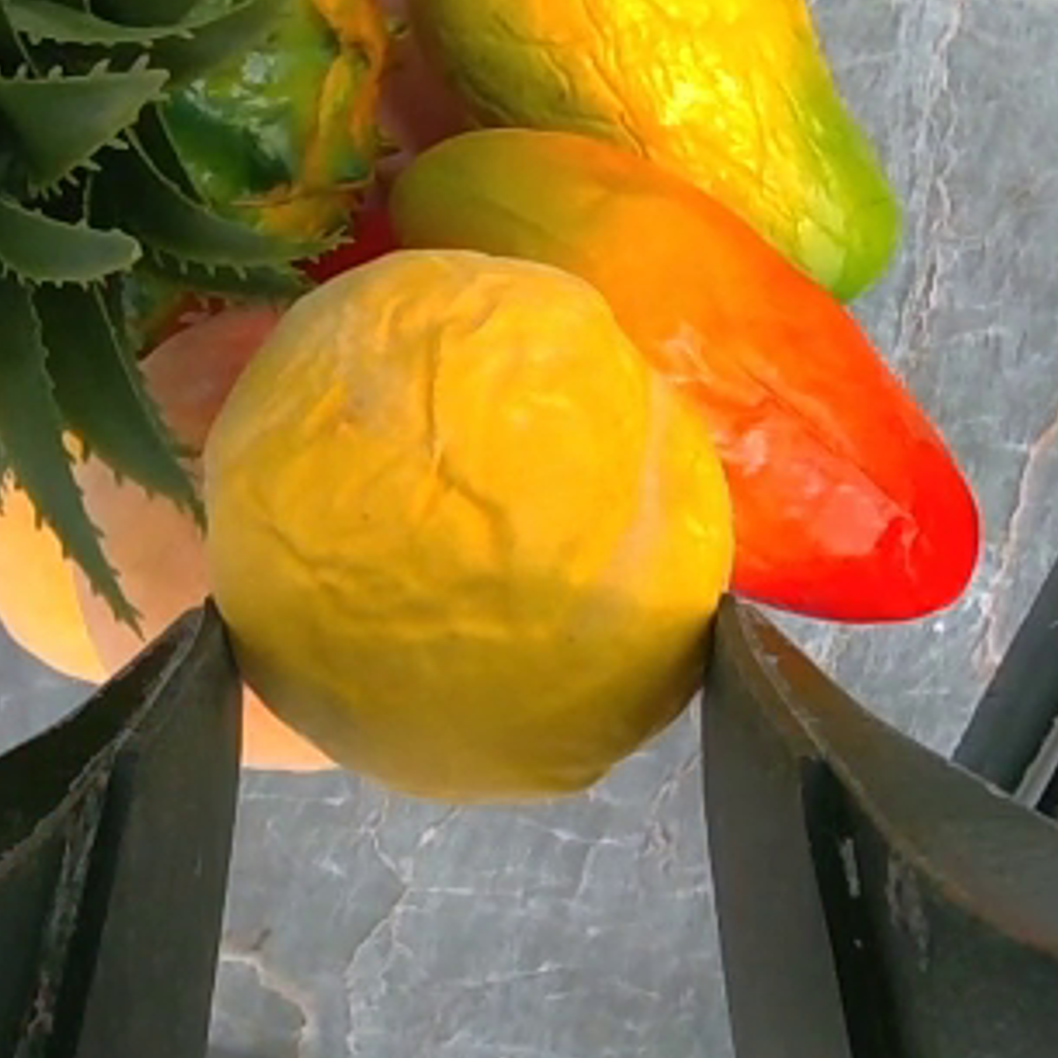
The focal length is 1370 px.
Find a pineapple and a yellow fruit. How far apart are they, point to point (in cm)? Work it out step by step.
Pineapple: pixel (12, 78), depth ≈ 15.3 cm
Yellow fruit: pixel (466, 508), depth ≈ 12.7 cm
Gap across the image ≈ 7.1 cm
Depth gap = 15.3 − 12.7 = 2.6 cm
Distance = √(gap across the image² + depth gap²) = √(7.1² + 2.6²) = 7.6 cm
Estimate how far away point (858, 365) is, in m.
0.213
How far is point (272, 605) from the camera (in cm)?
13.2
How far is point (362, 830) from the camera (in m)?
0.364
